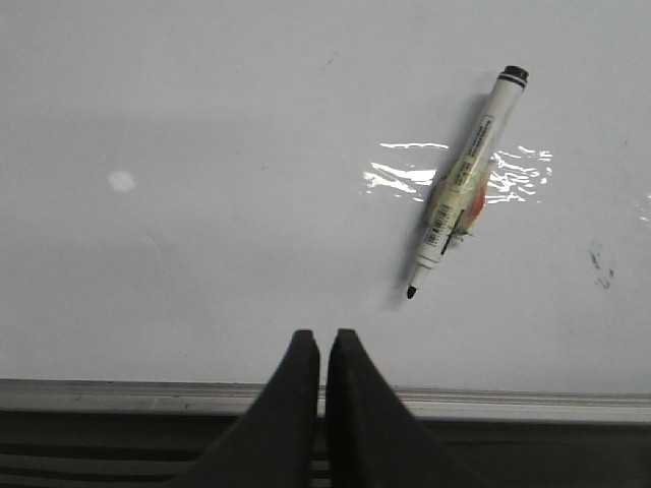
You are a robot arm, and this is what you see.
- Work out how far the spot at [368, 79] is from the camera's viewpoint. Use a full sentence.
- From where the picture was taken, the spot at [368, 79] is about 0.288 m away.
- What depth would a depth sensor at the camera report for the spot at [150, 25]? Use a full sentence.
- The camera is separated from the spot at [150, 25] by 0.283 m.
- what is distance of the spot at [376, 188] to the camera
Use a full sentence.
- The camera is separated from the spot at [376, 188] by 0.296 m.
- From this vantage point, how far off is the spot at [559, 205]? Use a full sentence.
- The depth of the spot at [559, 205] is 0.299 m.
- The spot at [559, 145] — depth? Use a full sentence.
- Looking through the camera, the spot at [559, 145] is about 0.294 m away.
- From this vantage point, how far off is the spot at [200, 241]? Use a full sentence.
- The scene depth at the spot at [200, 241] is 0.298 m.
